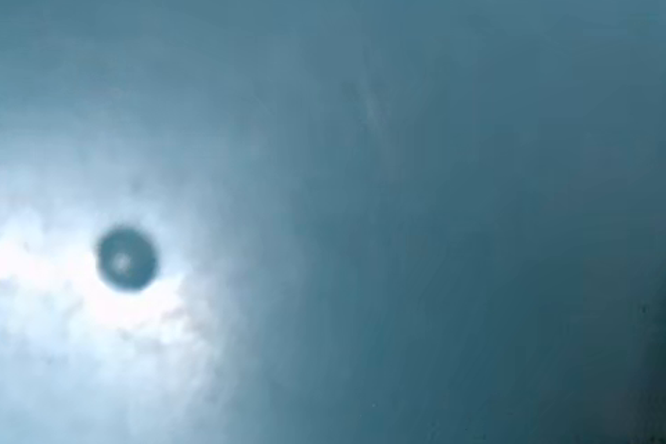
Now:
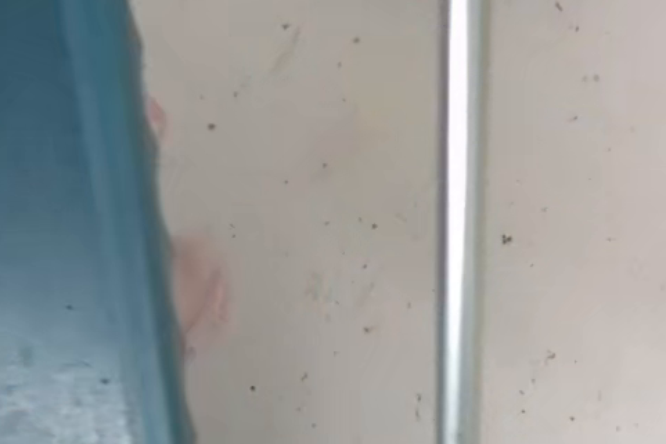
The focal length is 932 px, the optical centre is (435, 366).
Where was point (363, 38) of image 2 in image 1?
out of view
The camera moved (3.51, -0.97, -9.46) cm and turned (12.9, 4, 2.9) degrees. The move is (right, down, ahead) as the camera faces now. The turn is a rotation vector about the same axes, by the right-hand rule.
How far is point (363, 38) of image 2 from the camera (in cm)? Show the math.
Match in image 1: out of view, so can't triangulate
Estimated depth: about 23.2 cm
